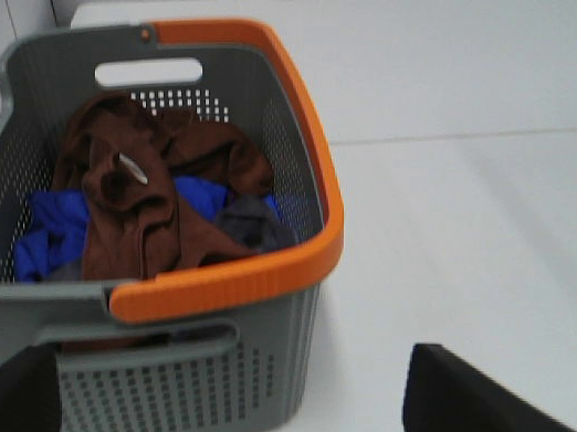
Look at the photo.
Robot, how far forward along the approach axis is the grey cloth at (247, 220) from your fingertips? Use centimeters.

I'd say 38.8 cm.

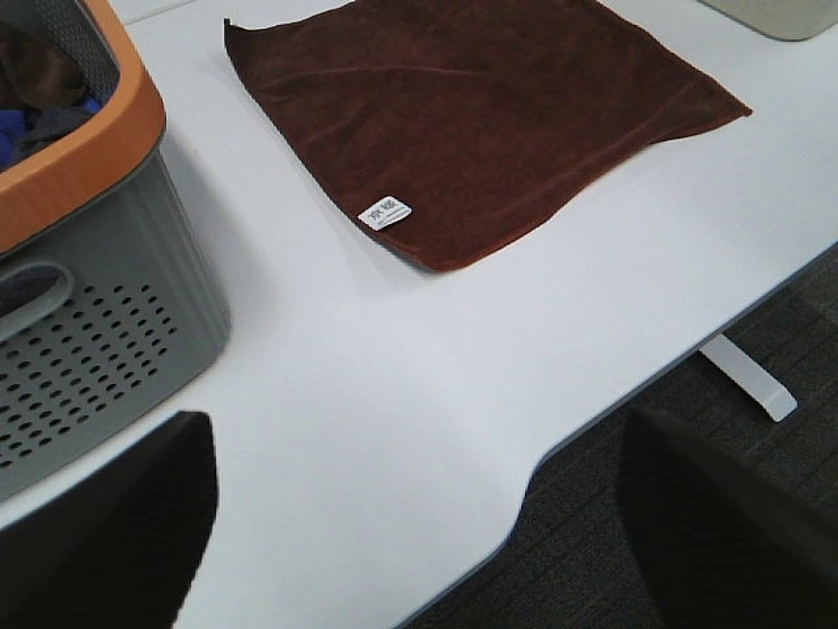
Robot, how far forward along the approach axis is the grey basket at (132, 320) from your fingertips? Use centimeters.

I'd say 20.1 cm.

